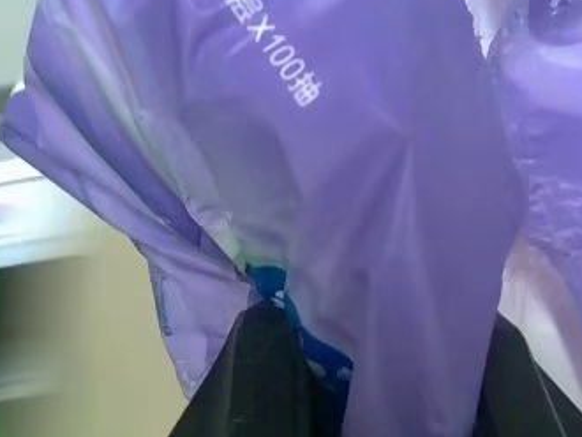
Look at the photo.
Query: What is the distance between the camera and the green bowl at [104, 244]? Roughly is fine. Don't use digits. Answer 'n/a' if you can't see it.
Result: n/a
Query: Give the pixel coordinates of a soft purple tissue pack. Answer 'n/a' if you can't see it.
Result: [339, 124]
